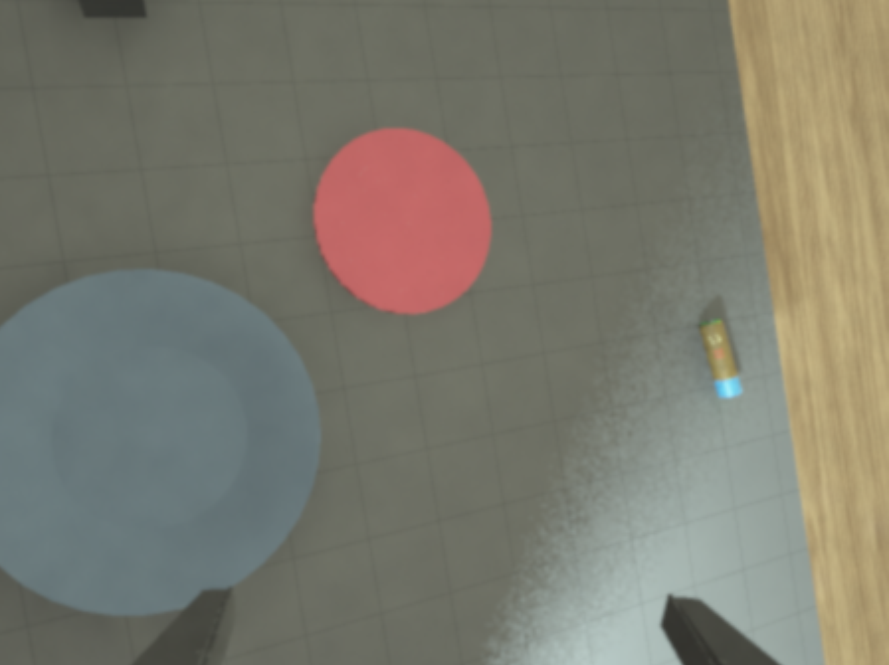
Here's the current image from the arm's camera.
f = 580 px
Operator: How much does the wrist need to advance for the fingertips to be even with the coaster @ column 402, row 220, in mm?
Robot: Approximately 269 millimetres.
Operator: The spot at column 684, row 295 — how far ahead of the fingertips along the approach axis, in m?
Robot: 0.312 metres more.
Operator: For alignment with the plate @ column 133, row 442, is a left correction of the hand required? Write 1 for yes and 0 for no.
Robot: 1
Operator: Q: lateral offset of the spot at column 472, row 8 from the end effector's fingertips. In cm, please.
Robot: Maybe 4.1 centimetres right.
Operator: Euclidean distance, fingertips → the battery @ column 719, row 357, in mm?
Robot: 363 millimetres in a straight line.
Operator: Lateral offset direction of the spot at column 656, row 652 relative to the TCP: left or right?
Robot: The answer is right.
